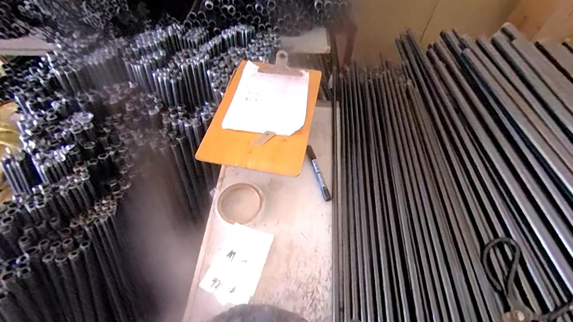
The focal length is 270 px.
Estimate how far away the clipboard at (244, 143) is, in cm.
54.8
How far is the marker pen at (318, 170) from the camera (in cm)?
58.3
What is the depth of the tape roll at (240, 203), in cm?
53.9
